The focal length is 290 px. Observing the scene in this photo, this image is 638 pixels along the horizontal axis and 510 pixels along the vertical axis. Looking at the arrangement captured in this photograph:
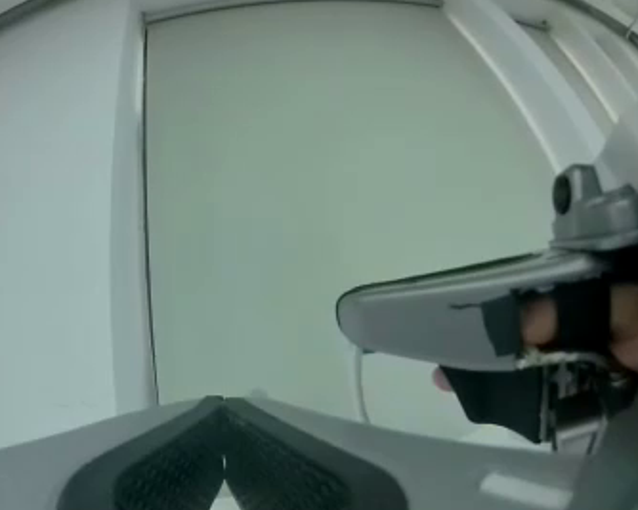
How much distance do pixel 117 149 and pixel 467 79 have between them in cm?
138.2

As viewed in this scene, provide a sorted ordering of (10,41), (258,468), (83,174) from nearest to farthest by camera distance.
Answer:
(258,468), (83,174), (10,41)

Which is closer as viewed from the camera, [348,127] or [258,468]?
[258,468]

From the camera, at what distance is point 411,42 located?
3.882 feet

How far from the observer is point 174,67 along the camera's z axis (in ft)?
2.941

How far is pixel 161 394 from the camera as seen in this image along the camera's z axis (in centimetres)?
54.8

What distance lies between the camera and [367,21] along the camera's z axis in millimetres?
1193

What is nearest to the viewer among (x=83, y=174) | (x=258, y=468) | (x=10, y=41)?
(x=258, y=468)

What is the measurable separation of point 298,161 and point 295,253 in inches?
11.27

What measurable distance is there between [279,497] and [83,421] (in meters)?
0.564

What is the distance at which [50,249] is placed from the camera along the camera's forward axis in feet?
1.476

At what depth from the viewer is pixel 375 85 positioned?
101.9 cm

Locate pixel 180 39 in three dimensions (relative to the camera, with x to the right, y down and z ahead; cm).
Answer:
(-52.3, -94.4, 96.7)

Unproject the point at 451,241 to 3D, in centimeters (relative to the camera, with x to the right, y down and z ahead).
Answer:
(38.2, -3.8, 84.8)

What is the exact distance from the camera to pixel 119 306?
0.485 meters

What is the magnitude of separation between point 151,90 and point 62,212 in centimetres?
62.4

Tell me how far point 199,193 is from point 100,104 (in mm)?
399

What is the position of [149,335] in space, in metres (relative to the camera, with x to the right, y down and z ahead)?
(-0.391, 0.197, 0.587)

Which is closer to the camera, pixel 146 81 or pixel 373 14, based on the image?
pixel 146 81

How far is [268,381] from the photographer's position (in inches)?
24.37

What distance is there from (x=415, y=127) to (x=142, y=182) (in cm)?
90.7

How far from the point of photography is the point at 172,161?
756 mm

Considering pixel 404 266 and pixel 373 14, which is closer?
pixel 404 266
